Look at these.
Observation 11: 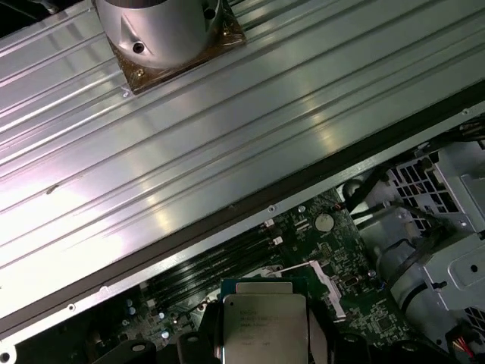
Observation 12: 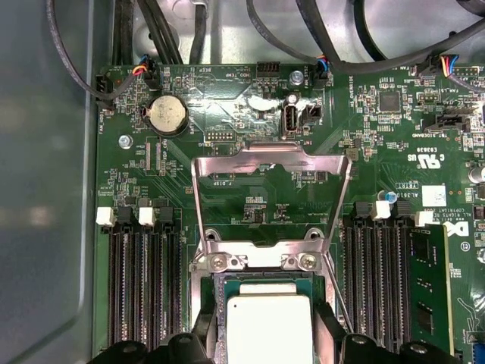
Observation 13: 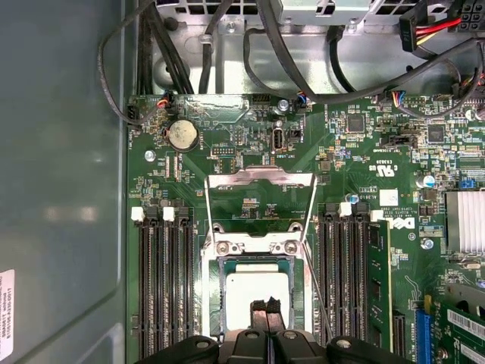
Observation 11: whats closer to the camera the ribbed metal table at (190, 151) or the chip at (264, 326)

chip

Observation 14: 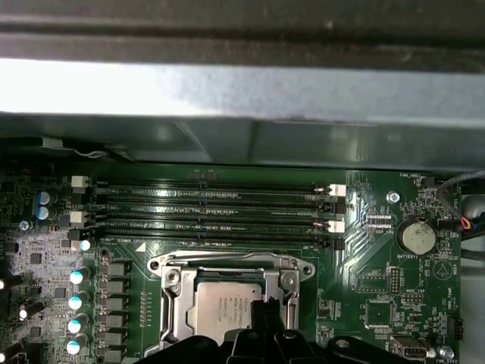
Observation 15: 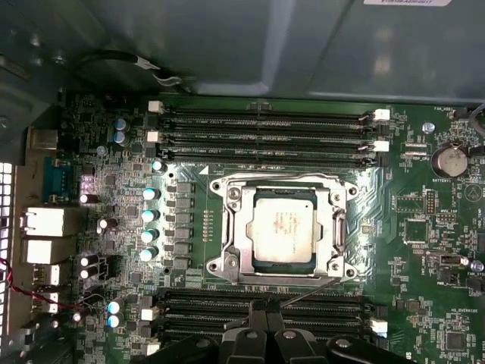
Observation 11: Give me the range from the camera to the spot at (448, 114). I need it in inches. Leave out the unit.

7.4

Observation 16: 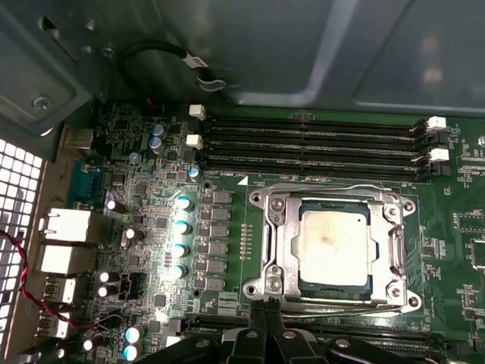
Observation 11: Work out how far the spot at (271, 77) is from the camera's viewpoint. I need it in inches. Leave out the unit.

15.0

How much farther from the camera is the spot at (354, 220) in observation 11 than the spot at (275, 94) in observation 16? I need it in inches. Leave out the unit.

5.9

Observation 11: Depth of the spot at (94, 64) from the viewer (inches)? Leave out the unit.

15.4

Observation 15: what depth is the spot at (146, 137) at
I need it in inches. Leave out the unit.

8.3

